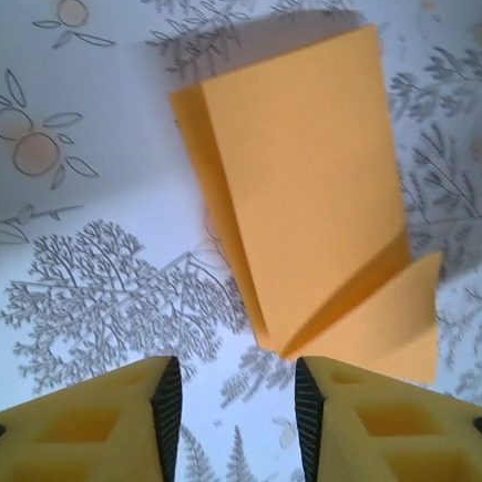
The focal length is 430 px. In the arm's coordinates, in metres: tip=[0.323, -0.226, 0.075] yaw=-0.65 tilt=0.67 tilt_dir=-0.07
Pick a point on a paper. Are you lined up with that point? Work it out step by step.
Paper: at (304, 195)
Spot straight below the gripper: (136, 306)
Gap right in the picture ~ 0.064 m
Gap up in the picture ~ 0.035 m
Picture right, in the arm's axes = (cos(yaw), sin(yaw)) = (cos(-0.65), sin(-0.65)) = (0.796, -0.605)
Picture up, in the arm's axes = (-sin(yaw), cos(yaw)) = (0.605, 0.796)
Move = gap right * picture right + gap up * picture up = 0.064 * (0.796, -0.605) + 0.035 * (0.605, 0.796) = (0.072, -0.011) m
Goal = tip + move = (0.323, -0.226) + (0.072, -0.011) = (0.395, -0.237) m
Distance to move = sqrt(0.072**2 + (-0.011)**2) = 0.073 m
Lined up (within 0.02 m)? 0.073 >= 0.02, so no
